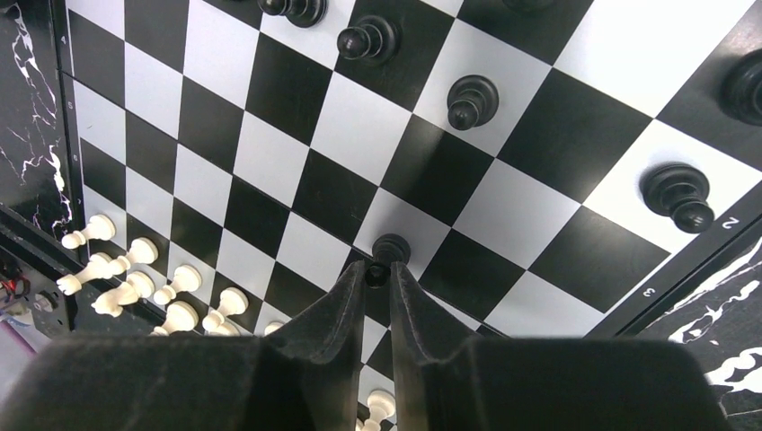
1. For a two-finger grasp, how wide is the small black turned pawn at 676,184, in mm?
15 mm.
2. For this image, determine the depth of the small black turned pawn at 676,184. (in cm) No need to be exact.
11 cm.
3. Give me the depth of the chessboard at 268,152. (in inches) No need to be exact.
6 in.
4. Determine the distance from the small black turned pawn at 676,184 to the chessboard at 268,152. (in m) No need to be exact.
0.14 m.
